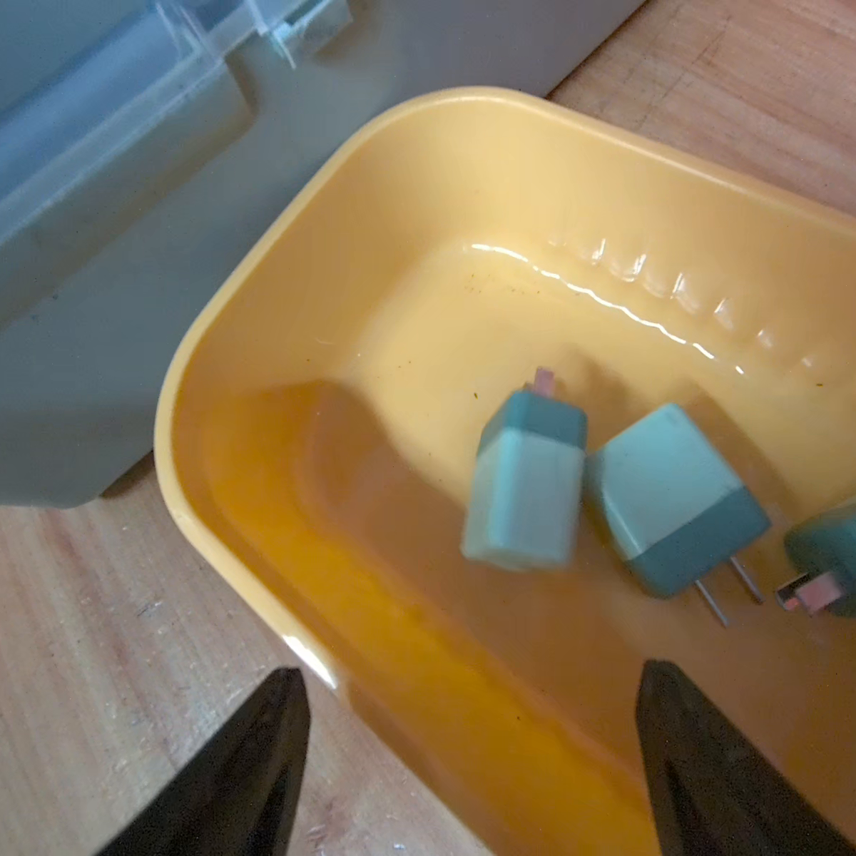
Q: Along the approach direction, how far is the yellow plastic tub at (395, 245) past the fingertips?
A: Approximately 15.2 cm.
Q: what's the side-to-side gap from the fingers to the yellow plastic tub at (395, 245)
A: Approximately 3.4 cm to the left.
